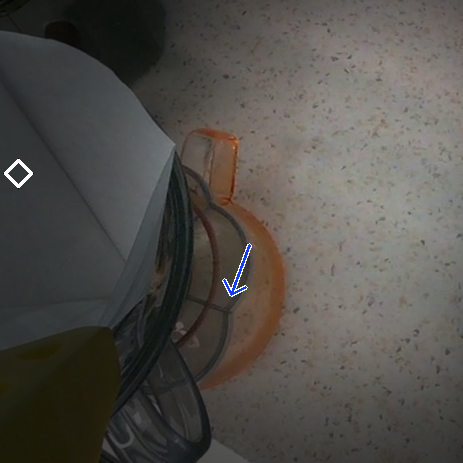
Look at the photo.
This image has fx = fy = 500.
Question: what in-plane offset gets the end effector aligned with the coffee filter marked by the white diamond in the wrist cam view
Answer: Left 4 in; up 0 in

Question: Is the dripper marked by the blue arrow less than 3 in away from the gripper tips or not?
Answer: No

